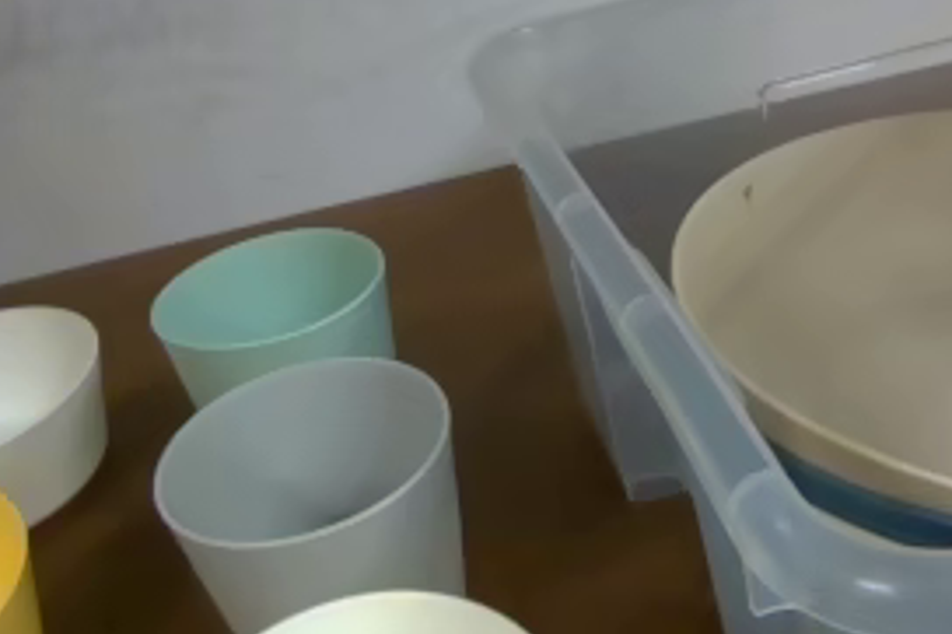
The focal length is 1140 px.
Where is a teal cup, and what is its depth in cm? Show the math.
Location: (274, 302)
Endpoints: (163, 339), (383, 281)
Size in pixels = √((383 − 163)² + (339 − 281)²) = 228 px
Actual size ≈ 7.5 cm
Distance = focal length × actual size ÷ size in pixels = 1140 × 7.5 ÷ 228 = 37.5 cm
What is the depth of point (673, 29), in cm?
37.3
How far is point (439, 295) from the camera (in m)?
0.517
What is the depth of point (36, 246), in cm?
62.9
